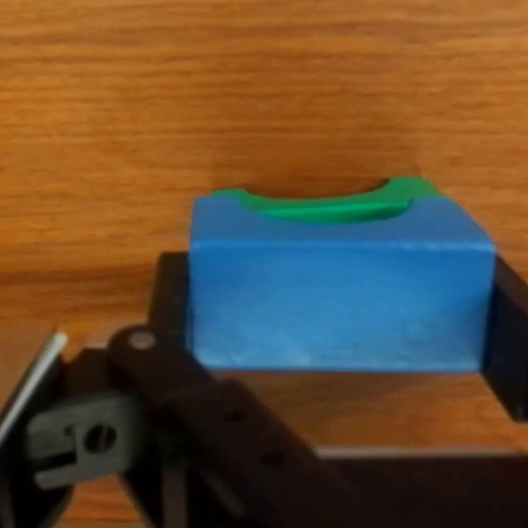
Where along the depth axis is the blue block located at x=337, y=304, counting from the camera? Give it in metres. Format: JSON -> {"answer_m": 0.150}
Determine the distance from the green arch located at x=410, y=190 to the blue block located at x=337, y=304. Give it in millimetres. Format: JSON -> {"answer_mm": 53}
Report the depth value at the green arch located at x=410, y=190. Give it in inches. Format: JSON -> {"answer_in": 7.4}
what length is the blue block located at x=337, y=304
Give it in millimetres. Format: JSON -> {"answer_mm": 63}
